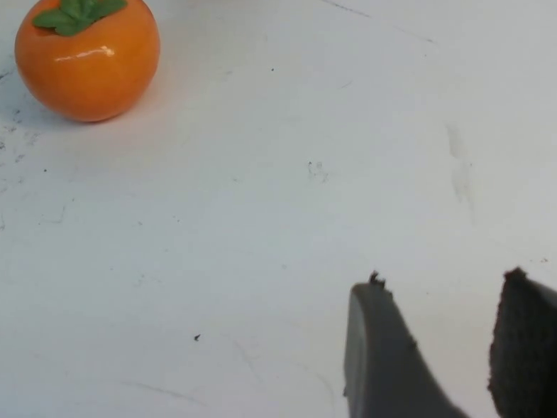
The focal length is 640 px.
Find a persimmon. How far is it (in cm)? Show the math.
Pixel: (86, 36)
Endpoints: (26, 14), (149, 83)
Span in the image = √((149 − 26)² + (83 − 14)²) = 141 px
Physical span ≈ 8.1 cm
Distance = focal length × physical span ÷ span in the image = 640 × 8.1 ÷ 141 = 36.8 cm
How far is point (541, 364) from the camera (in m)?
0.103
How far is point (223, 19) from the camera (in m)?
0.453
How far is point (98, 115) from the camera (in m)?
0.373
